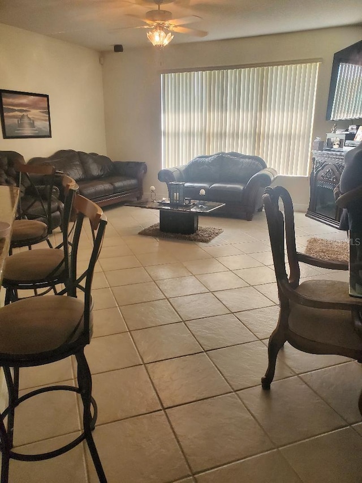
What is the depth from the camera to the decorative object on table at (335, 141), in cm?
519.5
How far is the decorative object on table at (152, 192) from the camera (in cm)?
517.2
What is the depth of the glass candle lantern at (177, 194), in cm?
469.1
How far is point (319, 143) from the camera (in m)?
5.434
